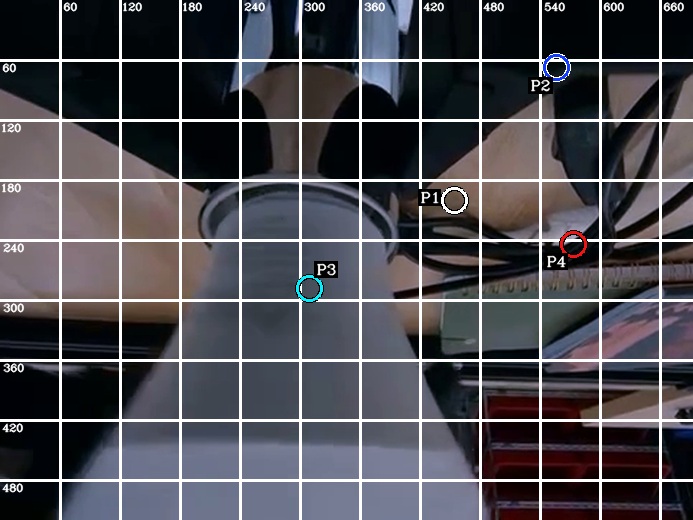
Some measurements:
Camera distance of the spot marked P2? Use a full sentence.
The camera sees the spot marked P2 at a depth of 4cm.
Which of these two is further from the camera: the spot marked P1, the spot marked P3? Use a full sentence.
Between the spot marked P1 and the spot marked P3, the greater distance from the camera belongs to the spot marked P1.
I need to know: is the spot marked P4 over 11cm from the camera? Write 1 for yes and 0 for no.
1
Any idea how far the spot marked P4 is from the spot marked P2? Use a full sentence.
The direct distance between the spot marked P4 and the spot marked P2 works out to 20cm.
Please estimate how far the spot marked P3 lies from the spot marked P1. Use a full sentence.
The direct distance between the spot marked P3 and the spot marked P1 works out to 16cm.
